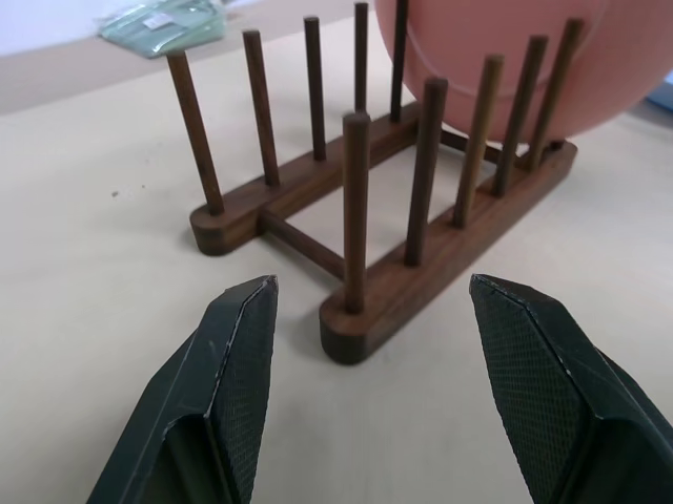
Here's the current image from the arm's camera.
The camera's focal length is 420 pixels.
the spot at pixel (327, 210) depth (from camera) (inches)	9.7
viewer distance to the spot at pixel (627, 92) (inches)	8.2
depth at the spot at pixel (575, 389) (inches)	2.4
